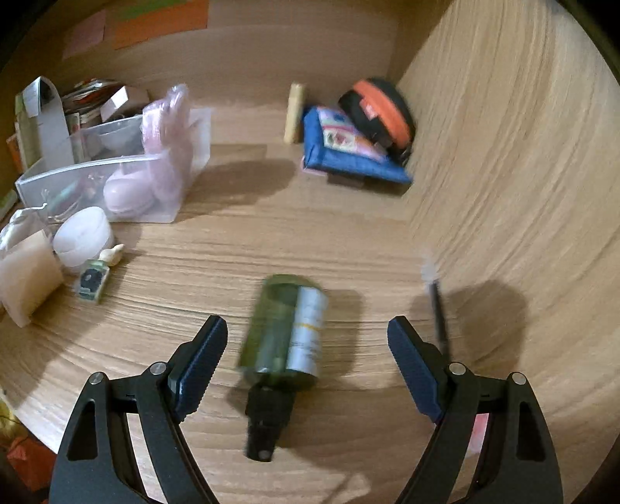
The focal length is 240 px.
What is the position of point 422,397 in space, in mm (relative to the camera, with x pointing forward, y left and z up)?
(67, -41, -49)

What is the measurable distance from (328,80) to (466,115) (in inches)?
10.30

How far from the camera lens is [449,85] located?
0.536 ft

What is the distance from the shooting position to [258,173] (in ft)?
0.925

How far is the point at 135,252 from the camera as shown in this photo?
0.560ft

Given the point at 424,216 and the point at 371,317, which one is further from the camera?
the point at 424,216

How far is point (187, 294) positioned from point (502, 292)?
0.226 m

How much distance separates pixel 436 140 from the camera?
0.669ft

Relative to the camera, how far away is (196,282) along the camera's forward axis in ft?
0.533

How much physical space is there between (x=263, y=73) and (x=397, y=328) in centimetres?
41.4

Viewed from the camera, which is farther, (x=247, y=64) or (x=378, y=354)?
(x=247, y=64)

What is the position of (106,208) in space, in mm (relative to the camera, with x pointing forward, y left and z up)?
(175, 200, 49)

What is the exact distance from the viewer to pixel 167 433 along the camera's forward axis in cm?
4.2

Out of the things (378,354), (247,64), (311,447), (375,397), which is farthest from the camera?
(247,64)

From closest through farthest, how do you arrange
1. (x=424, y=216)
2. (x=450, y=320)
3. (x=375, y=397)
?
(x=375, y=397)
(x=450, y=320)
(x=424, y=216)

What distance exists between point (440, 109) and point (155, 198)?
29.4 cm

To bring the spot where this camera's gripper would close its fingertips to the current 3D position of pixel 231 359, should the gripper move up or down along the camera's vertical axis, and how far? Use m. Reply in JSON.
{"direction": "down", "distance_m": 0.024}

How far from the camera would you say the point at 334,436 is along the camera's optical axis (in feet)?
0.347

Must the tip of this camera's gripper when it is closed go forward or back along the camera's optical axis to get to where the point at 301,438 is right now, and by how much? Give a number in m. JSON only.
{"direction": "back", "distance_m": 0.026}

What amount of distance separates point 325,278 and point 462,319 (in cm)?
12.4

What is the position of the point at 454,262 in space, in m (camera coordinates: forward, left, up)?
(0.185, -0.133, -0.004)

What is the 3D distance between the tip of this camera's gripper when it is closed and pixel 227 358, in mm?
54

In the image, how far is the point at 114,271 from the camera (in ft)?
0.502

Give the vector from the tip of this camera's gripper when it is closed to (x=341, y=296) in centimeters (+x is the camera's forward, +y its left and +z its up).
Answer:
(4.5, -2.5, 0.8)

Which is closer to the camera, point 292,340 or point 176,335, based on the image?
point 292,340

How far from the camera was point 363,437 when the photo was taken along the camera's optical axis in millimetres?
106

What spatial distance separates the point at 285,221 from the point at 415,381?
0.590ft
